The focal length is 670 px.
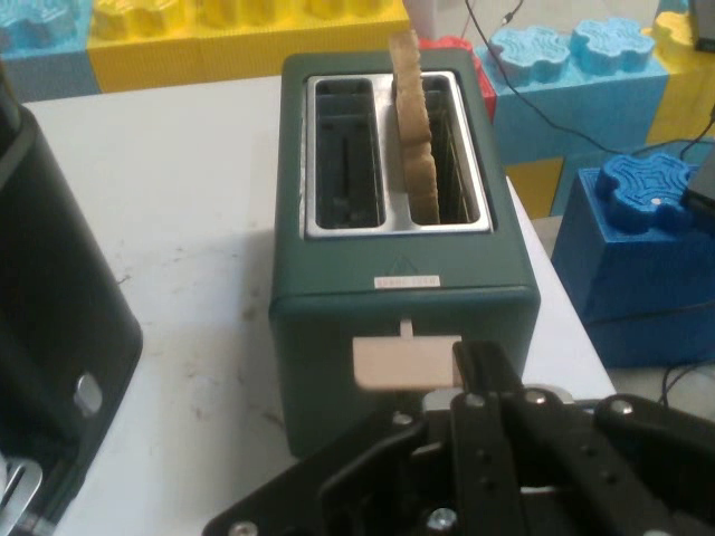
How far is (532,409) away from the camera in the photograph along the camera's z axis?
0.135 m

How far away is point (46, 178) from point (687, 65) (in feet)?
3.609

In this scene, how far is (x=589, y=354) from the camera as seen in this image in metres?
0.470

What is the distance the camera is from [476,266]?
1.035 ft

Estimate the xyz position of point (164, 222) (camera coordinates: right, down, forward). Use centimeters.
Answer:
(-16.1, -3.7, 56.4)

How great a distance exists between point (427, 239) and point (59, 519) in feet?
0.887

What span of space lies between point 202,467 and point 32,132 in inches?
8.51

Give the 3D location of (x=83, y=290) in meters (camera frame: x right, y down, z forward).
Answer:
(-0.161, 0.014, 0.398)

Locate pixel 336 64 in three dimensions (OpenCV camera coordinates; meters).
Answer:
(-0.014, -0.129, 0.431)

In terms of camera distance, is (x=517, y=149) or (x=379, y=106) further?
(x=517, y=149)

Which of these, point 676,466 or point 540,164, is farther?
point 540,164

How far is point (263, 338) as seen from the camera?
48.2 cm

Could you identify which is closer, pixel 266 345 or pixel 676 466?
pixel 676 466

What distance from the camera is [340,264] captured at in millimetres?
317

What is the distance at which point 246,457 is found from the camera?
1.382 feet

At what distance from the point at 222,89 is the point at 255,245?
228 millimetres

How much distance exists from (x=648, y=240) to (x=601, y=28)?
477mm

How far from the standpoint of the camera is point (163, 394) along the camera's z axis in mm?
452

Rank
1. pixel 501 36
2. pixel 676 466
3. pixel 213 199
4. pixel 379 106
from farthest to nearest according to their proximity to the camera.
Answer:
pixel 501 36
pixel 213 199
pixel 379 106
pixel 676 466

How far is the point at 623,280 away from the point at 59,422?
76.9 centimetres

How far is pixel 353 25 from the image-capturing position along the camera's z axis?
0.970 m

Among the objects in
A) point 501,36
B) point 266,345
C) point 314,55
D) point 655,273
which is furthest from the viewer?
point 501,36

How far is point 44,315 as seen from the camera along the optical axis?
0.363m
